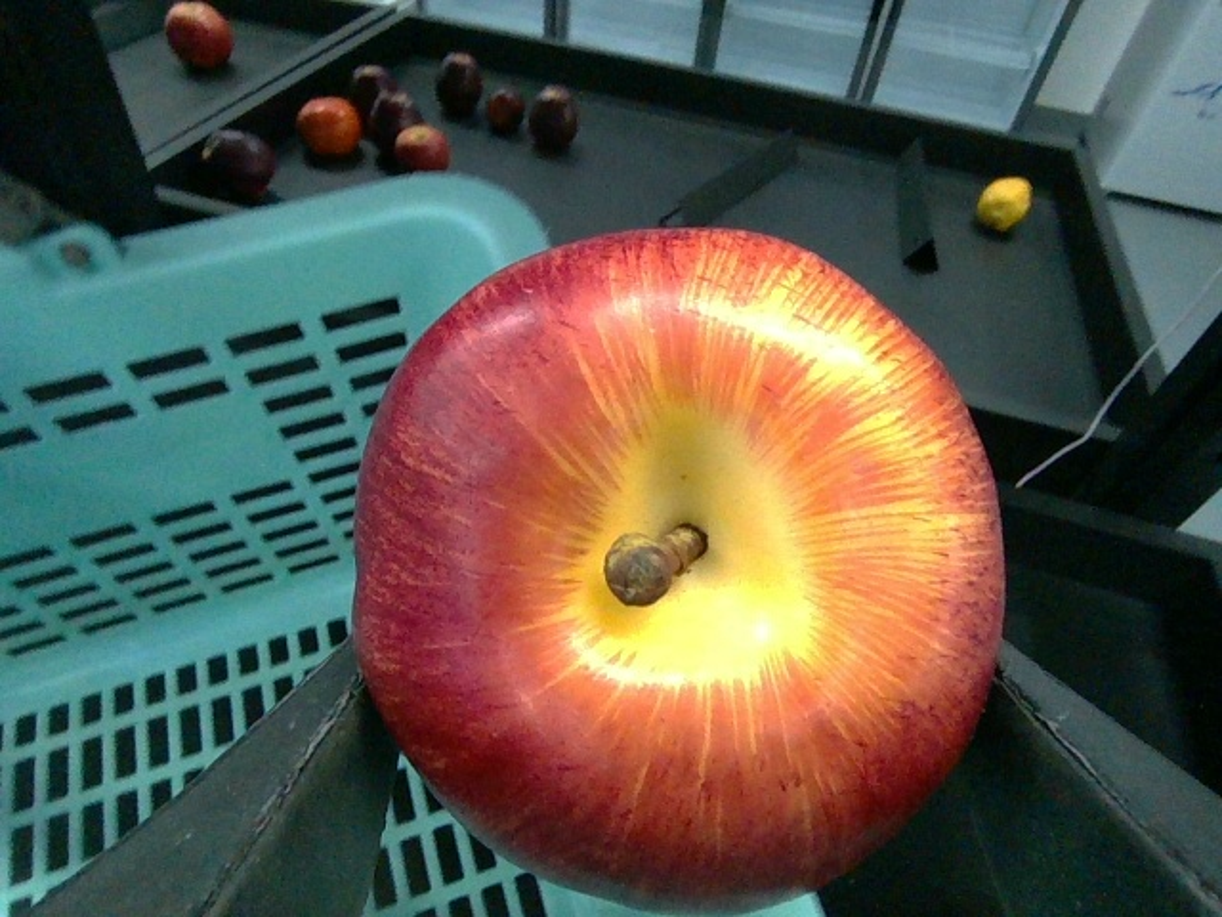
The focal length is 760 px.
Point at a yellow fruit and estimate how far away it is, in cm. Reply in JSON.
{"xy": [1005, 201], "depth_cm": 107.4}
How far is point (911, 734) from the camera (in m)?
0.071
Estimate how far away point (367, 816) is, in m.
0.081
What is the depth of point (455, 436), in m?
0.073
